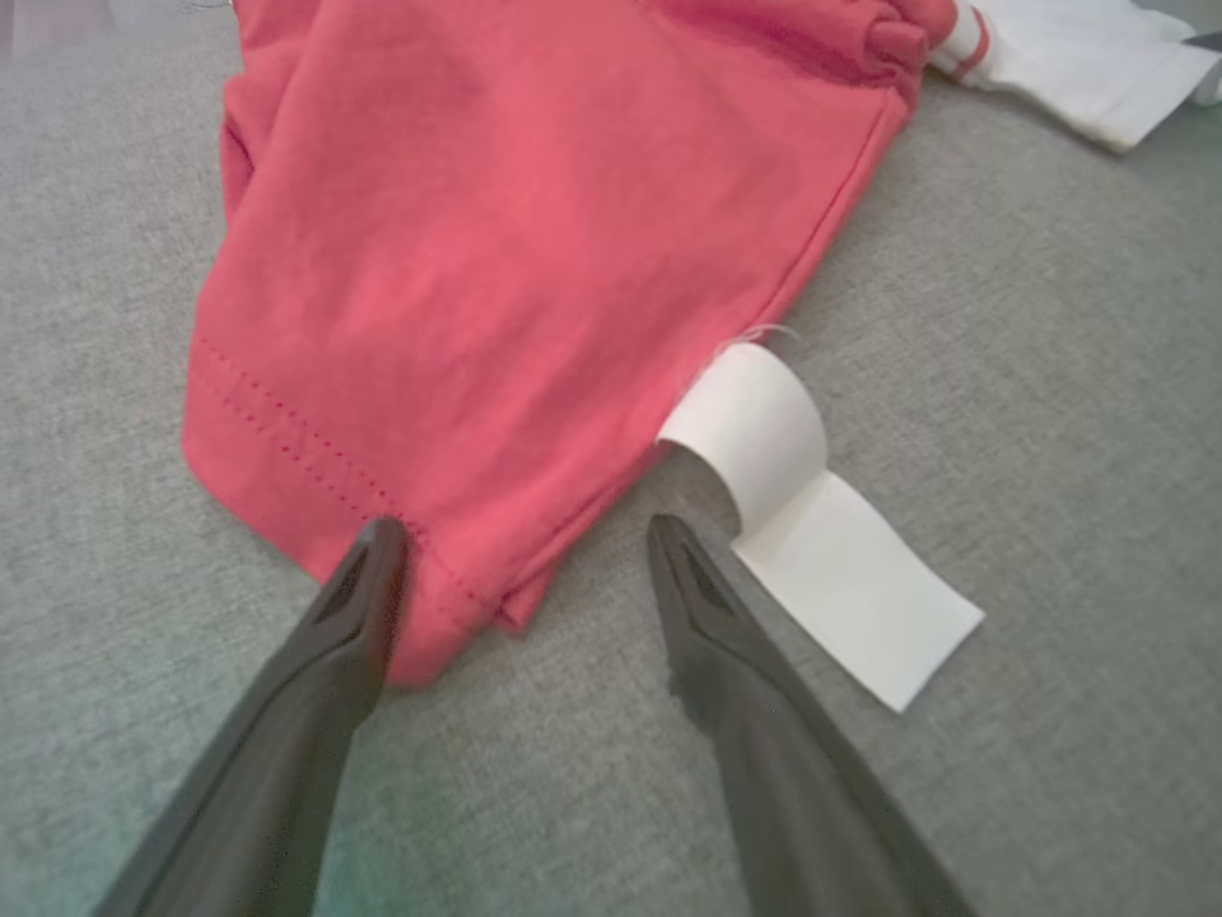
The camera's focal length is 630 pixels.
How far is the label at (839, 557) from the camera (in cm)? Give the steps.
Real size ≈ 5.8 cm
Opposite edges: (699, 381), (932, 675)
Size in the image = √((932 - 699)² + (675 - 381)²) = 375 px
Distance = focal length × real size / size in the image = 630 × 5.8 / 375 = 9.7 cm
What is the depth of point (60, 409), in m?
0.12
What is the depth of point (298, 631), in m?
0.08
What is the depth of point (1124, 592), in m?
0.10
